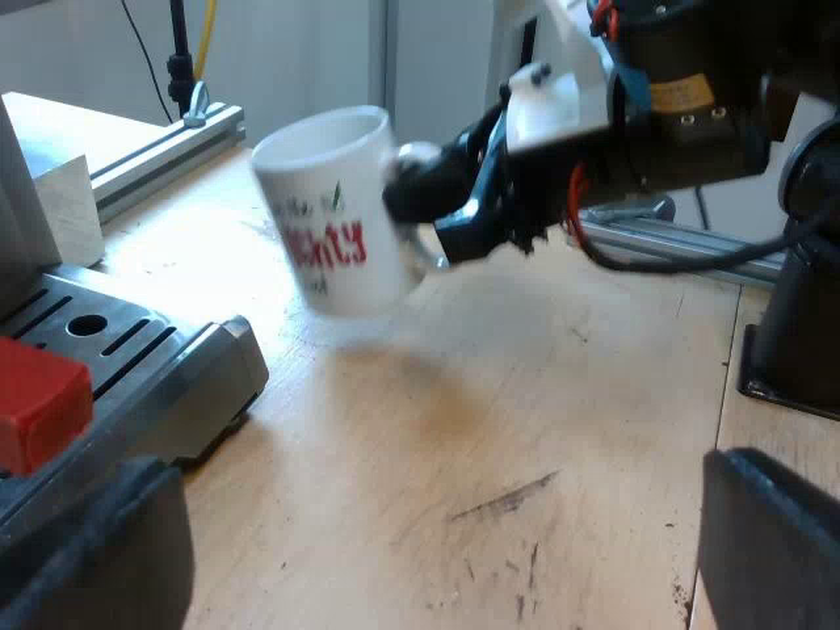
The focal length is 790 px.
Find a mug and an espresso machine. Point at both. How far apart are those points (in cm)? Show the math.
Mug: at (335, 217), depth ≈ 42.2 cm
Espresso machine: at (131, 348), depth ≈ 39.0 cm
Offset across the image ≈ 11.7 cm
Depth offset = 42.2 − 39.0 = 3.2 cm
Total distance = √(offset across the image² + depth offset²) = √(11.7² + 3.2²) = 12.1 cm
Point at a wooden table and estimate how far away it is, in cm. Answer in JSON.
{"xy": [525, 433], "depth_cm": 44.4}
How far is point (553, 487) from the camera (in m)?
0.412
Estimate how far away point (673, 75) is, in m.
0.302
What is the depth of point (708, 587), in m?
0.118
